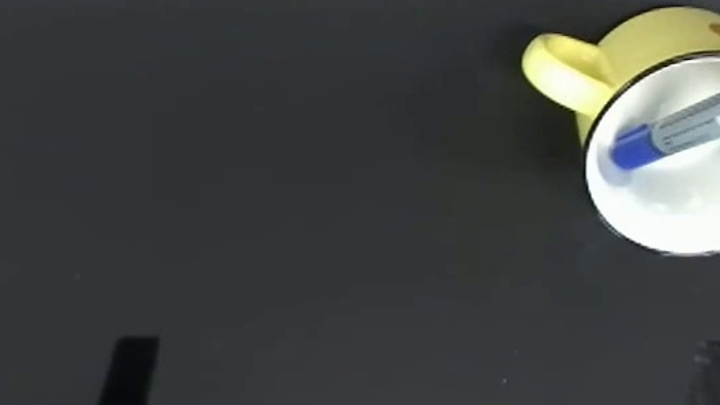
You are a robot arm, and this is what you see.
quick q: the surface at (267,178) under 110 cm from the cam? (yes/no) Yes.
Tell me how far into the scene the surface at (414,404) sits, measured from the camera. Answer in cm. Around 62.7 cm.
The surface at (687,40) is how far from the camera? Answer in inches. Around 17.2 in.
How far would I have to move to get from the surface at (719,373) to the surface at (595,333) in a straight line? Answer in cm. Around 44.3 cm.
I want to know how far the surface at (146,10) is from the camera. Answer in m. Around 0.522 m.
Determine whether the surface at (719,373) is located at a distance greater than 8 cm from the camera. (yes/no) Yes.
